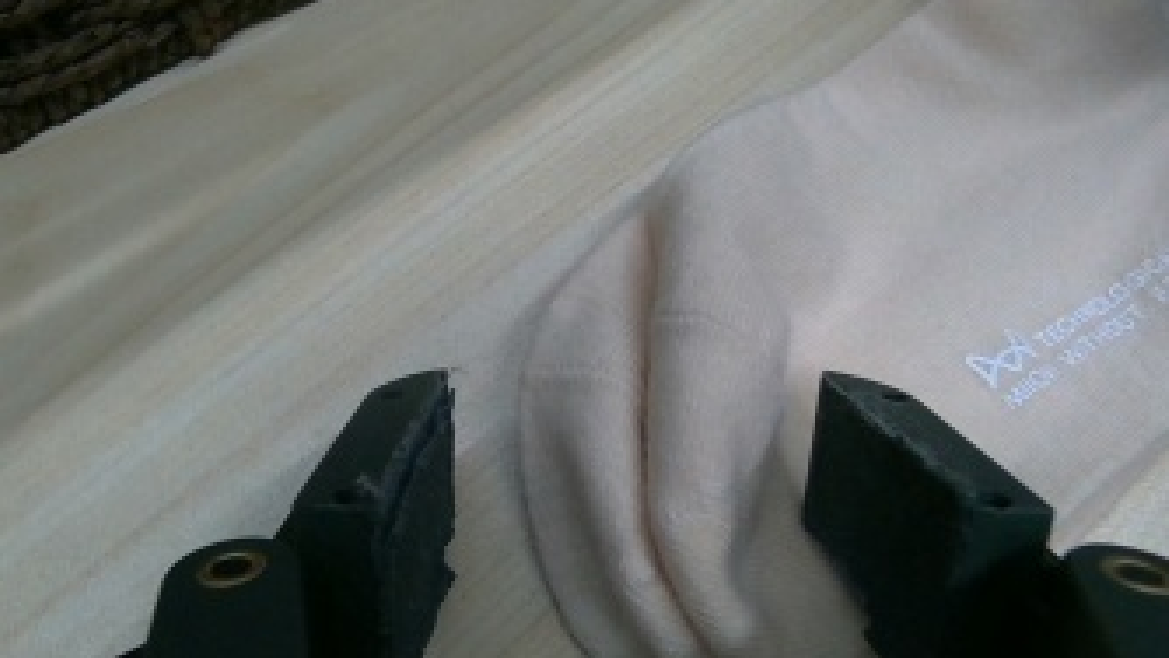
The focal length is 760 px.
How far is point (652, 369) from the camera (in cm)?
9.5
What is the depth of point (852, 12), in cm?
15.8
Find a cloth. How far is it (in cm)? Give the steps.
Location: (992, 229)
Edge pixels: (760, 105), (1099, 492)
Span in pixels = sqrt((1099 - 760)**2 + (492 - 105)**2) = 514 px
Actual span ~ 8.4 cm
Depth = focal length * actual span / span in pixels = 760 * 8.4 / 514 = 12.4 cm
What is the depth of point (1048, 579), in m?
0.065
